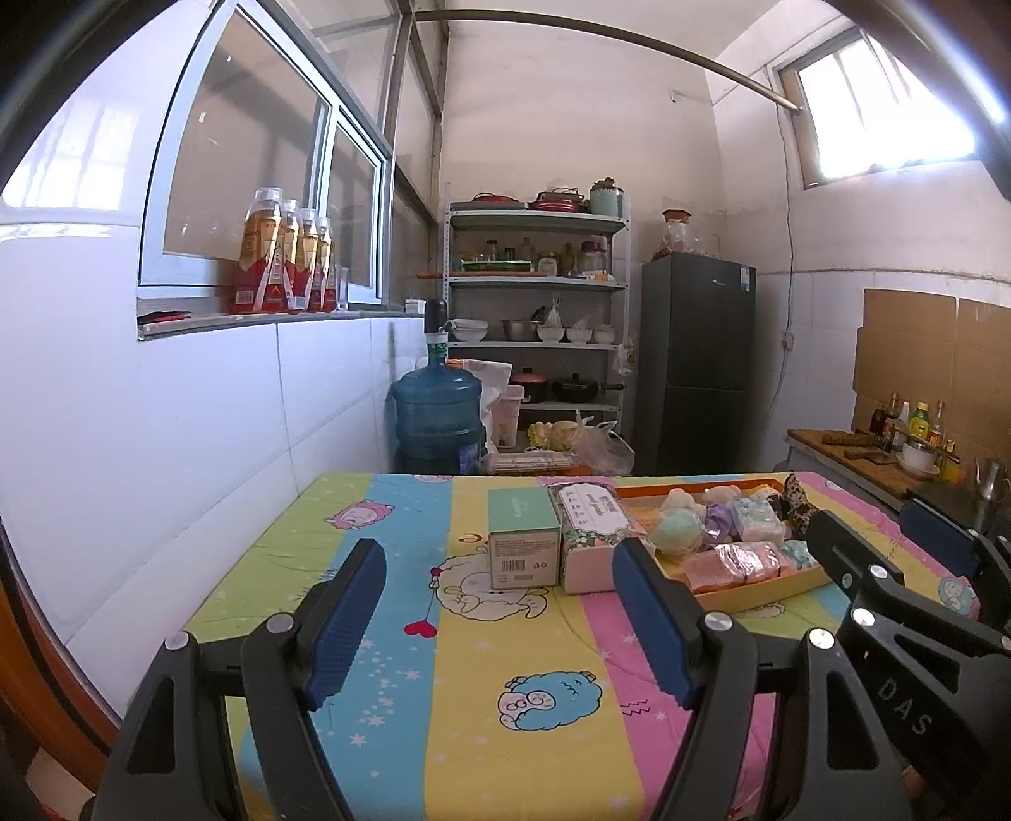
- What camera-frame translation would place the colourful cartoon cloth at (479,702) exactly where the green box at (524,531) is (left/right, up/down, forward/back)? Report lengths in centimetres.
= right: 3.6; up: 10.2; forward: 10.8
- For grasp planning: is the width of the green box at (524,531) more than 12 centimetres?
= no
